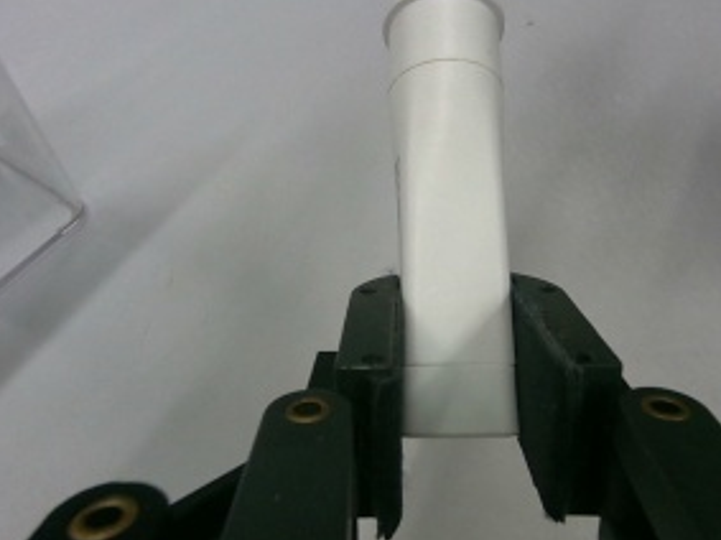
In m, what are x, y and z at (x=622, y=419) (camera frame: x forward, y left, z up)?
(0.064, -0.032, -0.018)

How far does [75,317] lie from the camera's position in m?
0.17

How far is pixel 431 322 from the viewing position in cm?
8.0

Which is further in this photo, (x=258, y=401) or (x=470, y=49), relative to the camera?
(x=258, y=401)

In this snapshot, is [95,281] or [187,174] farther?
[187,174]

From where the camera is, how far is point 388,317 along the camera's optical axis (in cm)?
8.1

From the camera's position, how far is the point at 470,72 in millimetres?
91

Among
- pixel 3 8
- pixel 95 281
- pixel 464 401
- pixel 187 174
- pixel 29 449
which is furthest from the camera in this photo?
pixel 3 8

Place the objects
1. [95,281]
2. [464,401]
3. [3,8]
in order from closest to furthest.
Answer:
[464,401]
[95,281]
[3,8]

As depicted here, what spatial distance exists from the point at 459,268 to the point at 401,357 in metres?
0.02

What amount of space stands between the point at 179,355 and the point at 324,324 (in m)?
0.04

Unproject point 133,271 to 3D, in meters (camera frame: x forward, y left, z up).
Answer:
(0.183, 0.072, -0.001)

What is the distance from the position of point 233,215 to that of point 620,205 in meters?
0.14

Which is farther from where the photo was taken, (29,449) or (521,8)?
(521,8)

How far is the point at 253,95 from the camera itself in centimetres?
23.0

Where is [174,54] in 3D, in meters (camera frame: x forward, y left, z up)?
(0.241, 0.078, 0.090)

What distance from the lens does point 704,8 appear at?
287 millimetres

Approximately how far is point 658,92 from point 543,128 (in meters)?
0.07

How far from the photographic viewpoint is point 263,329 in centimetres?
17.3

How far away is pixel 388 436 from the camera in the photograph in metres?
0.07

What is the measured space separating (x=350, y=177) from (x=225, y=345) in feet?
0.26

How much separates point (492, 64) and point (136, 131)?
0.534 feet

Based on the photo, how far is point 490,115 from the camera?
9.0 centimetres
